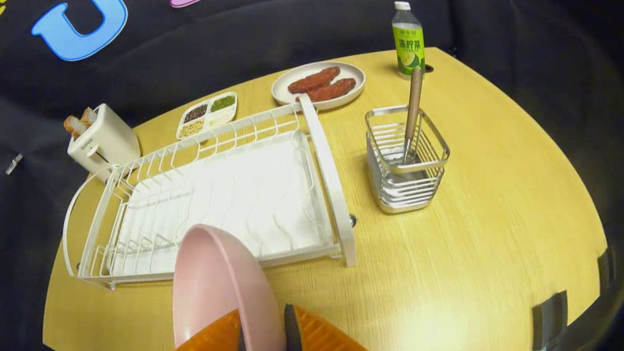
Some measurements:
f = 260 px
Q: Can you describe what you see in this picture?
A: My orange gripper is holding something pink over a wooden-topped table set with a white dish rack, a metal wire basket, a plate of reddish-brown food, a small divided dish, a toaster and a bottle.
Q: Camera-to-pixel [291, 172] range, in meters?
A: 0.410 m from the camera.
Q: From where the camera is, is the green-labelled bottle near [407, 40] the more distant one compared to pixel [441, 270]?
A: Yes.
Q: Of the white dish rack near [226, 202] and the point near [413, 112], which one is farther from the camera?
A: The white dish rack is farther.
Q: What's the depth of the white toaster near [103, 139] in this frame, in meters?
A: That's 0.427 m.
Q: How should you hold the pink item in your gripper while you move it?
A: Firmly but gently, without squeezing hard.
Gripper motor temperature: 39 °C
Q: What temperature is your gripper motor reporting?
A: 39 °C
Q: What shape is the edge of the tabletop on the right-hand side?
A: It is rounded, curving outward in an arc.
